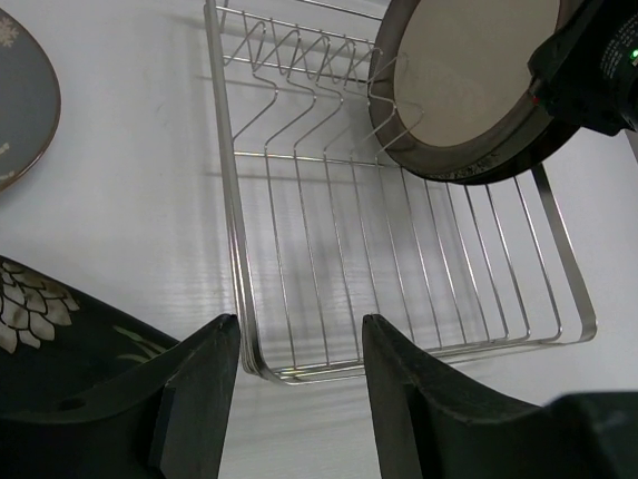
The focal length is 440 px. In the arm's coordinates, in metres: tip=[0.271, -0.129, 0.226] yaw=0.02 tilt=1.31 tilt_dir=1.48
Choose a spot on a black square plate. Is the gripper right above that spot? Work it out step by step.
Black square plate: at (25, 323)
Spot straight below the gripper: (202, 395)
Error right in the picture ≈ -0.122 m
Error up in the picture ≈ 0.039 m
Picture right, in the arm's axes = (cos(yaw), sin(yaw)) = (cos(0.02), sin(0.02)) = (1.000, 0.020)
Picture up, in the arm's axes = (-sin(yaw), cos(yaw)) = (-0.020, 1.000)
Move = error right × picture right + error up × picture up = -0.122 × (1.000, 0.020) + 0.039 × (-0.020, 1.000) = (-0.123, 0.037) m
Target = tip + move = (0.271, -0.129) + (-0.123, 0.037) = (0.148, -0.092) m
Length of the move = √((-0.123)² + 0.037²) = 0.128 m
Lined up (within 0.02 m)? 0.128 ≥ 0.02, so no
